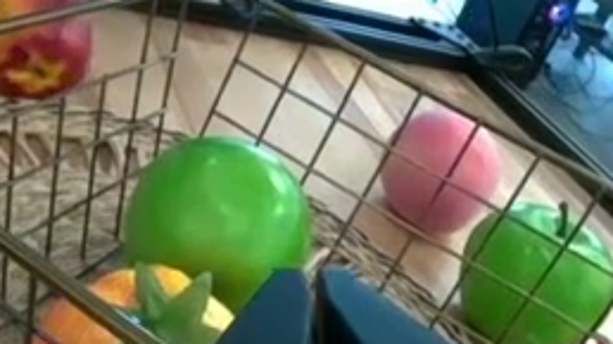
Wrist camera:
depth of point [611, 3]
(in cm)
It's roughly 373.6 centimetres from the lens.
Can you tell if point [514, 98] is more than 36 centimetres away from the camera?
yes
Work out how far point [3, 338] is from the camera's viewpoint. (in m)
Estimated at 0.306 metres.
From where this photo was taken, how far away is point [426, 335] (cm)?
Roughly 8.5 centimetres from the viewpoint.
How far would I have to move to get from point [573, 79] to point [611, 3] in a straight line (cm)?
It's about 43.7 centimetres.
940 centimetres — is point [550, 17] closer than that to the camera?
yes
